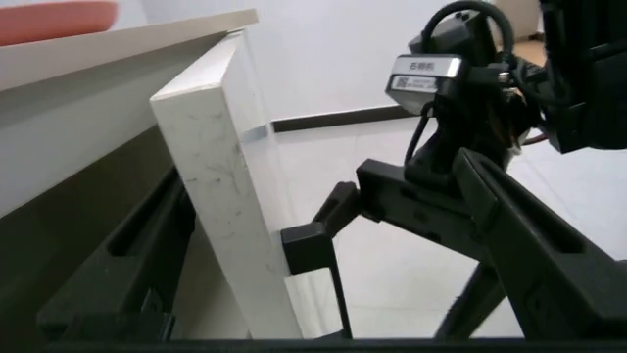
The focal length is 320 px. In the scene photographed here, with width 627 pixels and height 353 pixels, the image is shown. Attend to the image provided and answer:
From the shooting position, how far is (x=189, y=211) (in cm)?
10.9
